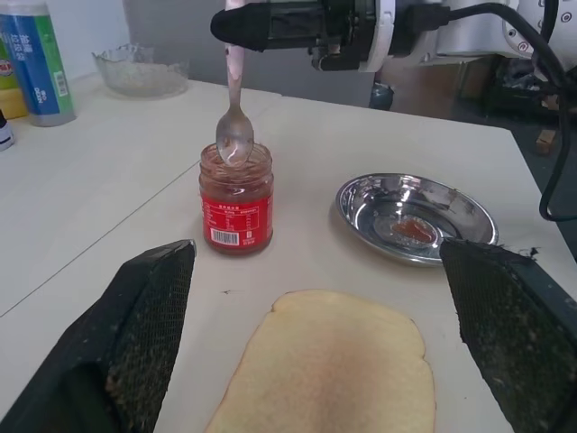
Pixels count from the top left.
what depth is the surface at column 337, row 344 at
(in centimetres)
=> 20.9 centimetres
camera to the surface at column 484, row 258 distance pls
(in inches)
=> 3.0 inches
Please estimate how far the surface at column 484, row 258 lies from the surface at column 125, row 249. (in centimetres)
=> 27.7 centimetres
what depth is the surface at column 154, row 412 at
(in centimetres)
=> 7.0 centimetres
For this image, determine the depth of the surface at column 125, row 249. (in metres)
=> 0.291 metres
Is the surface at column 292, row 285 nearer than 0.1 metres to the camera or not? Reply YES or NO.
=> NO
